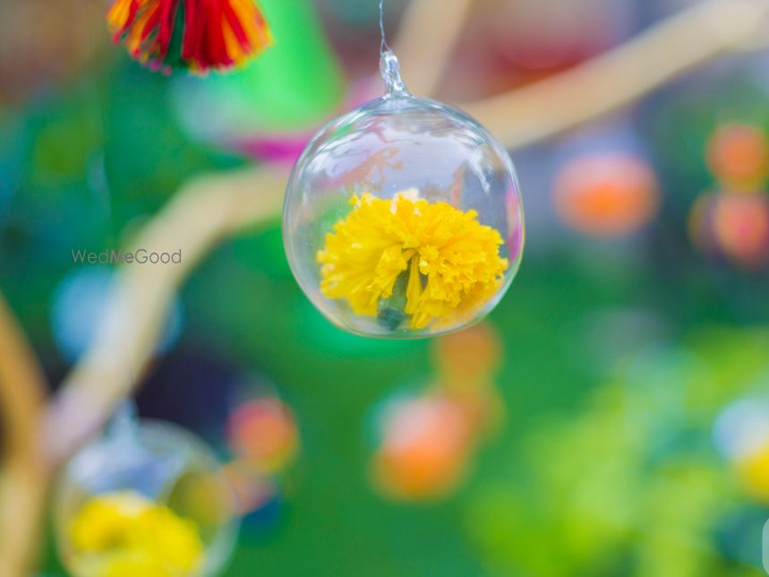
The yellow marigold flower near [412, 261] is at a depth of 48 cm.
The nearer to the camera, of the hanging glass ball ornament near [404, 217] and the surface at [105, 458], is the hanging glass ball ornament near [404, 217].
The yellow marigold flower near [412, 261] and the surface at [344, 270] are 2 cm apart.
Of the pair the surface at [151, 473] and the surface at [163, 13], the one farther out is the surface at [151, 473].
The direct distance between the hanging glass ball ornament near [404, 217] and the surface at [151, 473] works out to 20 cm.
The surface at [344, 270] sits 48 cm from the camera.
